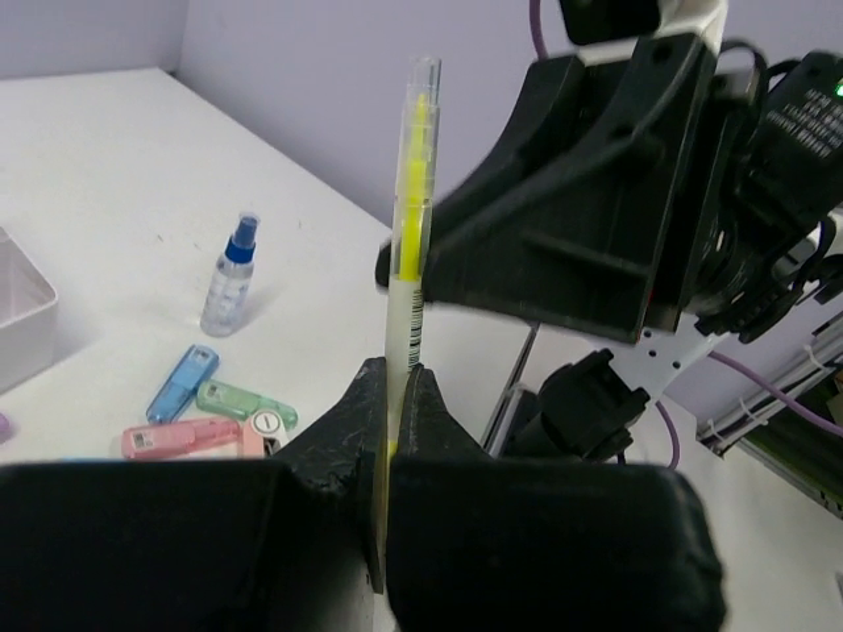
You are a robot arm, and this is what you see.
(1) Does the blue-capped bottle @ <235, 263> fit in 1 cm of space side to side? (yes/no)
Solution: No.
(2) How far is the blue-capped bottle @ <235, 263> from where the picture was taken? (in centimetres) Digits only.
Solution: 43.4
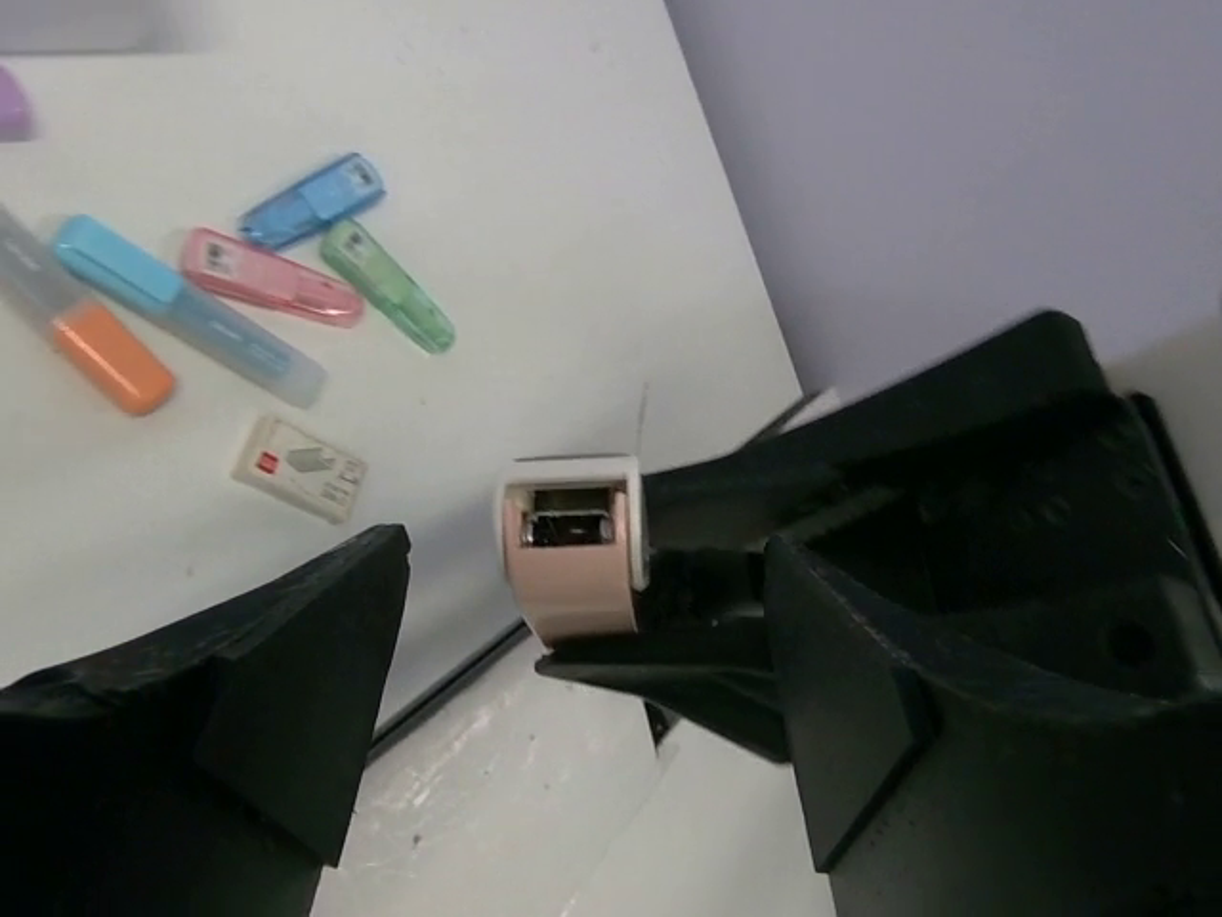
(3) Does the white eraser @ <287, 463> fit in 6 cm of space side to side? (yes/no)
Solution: Yes.
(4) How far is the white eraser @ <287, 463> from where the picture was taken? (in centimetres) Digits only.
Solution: 33.8
